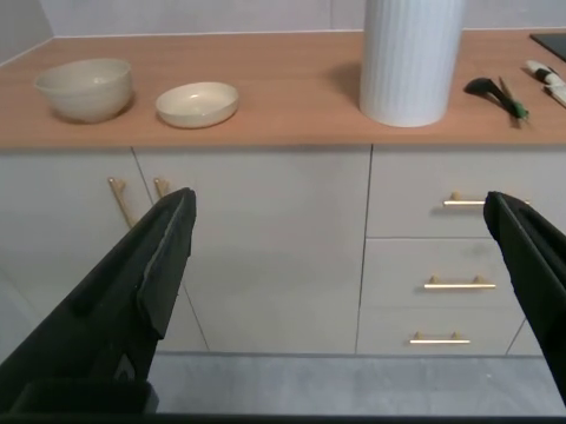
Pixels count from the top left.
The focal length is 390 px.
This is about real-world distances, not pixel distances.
Measure the straight-line distance from pixel column 341, row 391 to pixel column 241, row 64.

32.9 inches

Work out how far pixel column 285, row 169 is from the camera's viewpoint.

24.2 inches

How far apart, point to point, are pixel column 353, row 191 and pixel column 13, row 246?

26.9 inches

